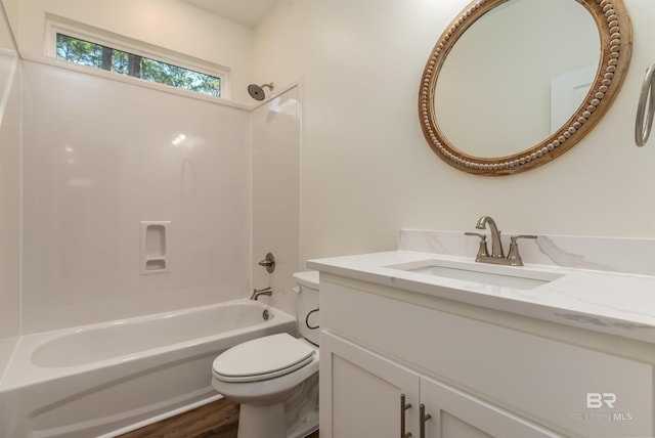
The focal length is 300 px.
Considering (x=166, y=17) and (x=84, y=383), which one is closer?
(x=84, y=383)

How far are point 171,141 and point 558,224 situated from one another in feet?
7.93

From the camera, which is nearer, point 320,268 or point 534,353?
point 534,353

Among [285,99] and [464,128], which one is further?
[285,99]

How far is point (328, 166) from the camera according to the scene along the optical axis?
187cm

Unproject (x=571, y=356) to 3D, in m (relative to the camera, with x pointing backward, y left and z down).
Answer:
(-0.52, -0.42, 0.24)

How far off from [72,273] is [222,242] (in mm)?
984

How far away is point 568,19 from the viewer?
0.97 metres

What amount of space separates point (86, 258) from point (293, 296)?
1.39 meters

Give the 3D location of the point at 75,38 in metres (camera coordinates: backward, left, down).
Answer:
(-2.10, 1.76, -1.26)

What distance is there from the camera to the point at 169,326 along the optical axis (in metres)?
2.20

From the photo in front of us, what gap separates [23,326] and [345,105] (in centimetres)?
233

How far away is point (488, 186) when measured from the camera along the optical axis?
1154 mm

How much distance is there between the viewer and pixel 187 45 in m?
2.45

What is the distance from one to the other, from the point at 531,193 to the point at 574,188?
0.12m

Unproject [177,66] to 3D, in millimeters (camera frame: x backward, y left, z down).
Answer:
(-2490, 1242, -1268)

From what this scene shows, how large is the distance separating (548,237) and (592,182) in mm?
206

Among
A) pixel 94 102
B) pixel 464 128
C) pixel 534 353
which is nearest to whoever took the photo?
pixel 534 353

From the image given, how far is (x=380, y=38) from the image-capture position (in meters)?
1.55

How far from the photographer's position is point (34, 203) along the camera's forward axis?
1.83 meters

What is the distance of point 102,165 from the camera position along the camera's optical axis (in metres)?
2.04

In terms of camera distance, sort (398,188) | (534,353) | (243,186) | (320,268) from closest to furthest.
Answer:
(534,353), (320,268), (398,188), (243,186)

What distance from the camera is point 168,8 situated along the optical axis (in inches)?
92.7
